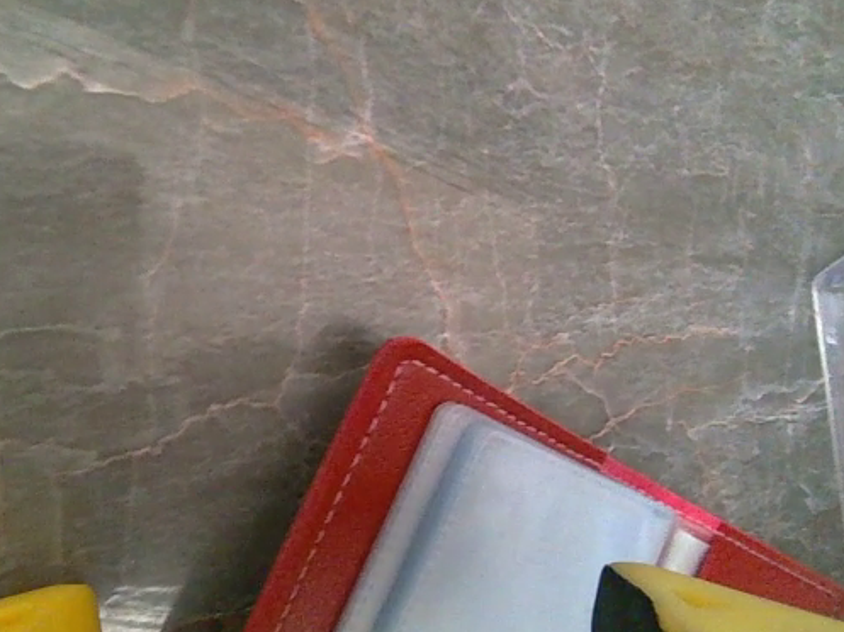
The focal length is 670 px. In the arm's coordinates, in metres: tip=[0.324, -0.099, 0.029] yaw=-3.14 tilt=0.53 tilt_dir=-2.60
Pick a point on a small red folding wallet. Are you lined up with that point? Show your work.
Small red folding wallet: at (418, 626)
Spot straight below the gripper: (295, 544)
Gap right in the image ≈ 0.034 m
Gap up in the image ≈ -0.034 m
Image right, in the arm's axes = (cos(yaw), sin(yaw)) = (cos(-3.14), sin(-3.14)) = (-1.000, -0.002)
Image up, in the arm's axes = (-sin(yaw), cos(yaw)) = (0.002, -1.000)
Move = gap right × image right + gap up × image up = 0.034 × (-1.000, -0.002) + (-0.034) × (0.002, -1.000) = (-0.034, 0.034) m
New position = tip + move = (0.324, -0.099) + (-0.034, 0.034) = (0.290, -0.065) m
Length of the move = √((-0.034)² + 0.034²) = 0.048 m
Lined up (within 0.02 m)? 0.048 ≥ 0.02, so no
